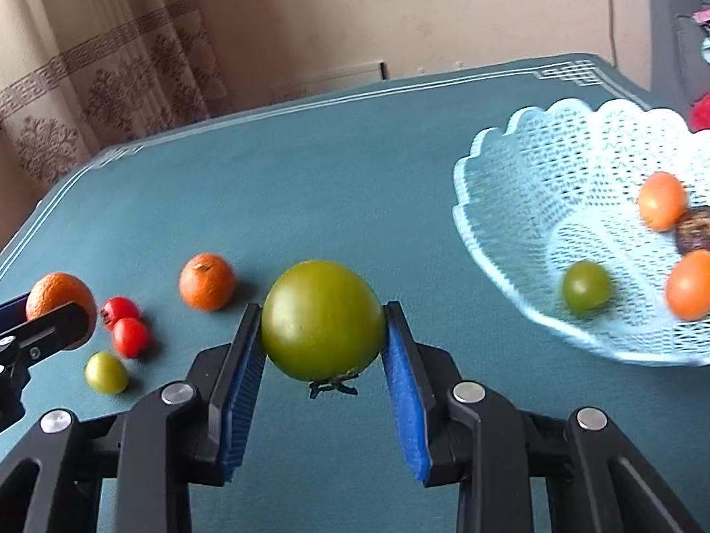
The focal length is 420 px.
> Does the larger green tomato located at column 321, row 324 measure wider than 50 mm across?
No.
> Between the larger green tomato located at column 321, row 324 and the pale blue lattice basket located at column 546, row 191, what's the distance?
220 mm.
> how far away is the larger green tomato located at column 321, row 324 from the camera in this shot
101 mm.
